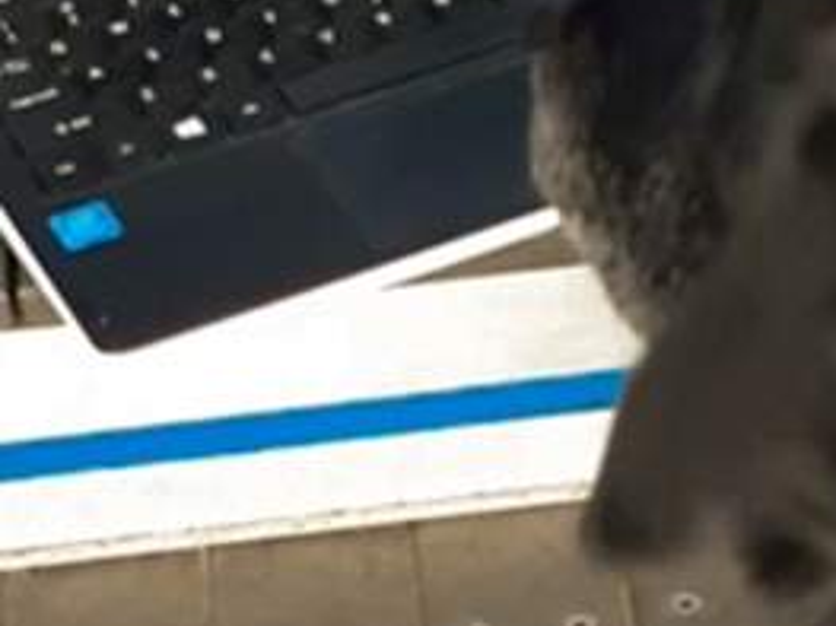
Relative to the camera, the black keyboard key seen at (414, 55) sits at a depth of 1.350 metres.
